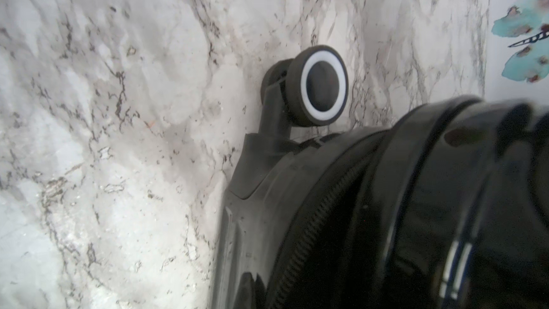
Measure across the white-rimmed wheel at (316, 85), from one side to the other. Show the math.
Physical span ≈ 4.7 cm
Edge pixels: (285, 88), (348, 83)
Span in the image = sqrt((348 - 285)^2 + (88 - 83)^2) = 63 px
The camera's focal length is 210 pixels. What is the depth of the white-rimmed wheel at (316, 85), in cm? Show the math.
Depth = focal length * physical span / span in the image = 210 * 4.7 / 63 = 15.7 cm
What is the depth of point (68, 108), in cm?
13.1
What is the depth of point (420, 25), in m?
0.278
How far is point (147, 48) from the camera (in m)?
0.145
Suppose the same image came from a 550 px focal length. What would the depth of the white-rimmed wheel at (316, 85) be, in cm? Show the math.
Depth = focal length * physical span / span in the image = 550 * 4.7 / 63 = 41.0 cm
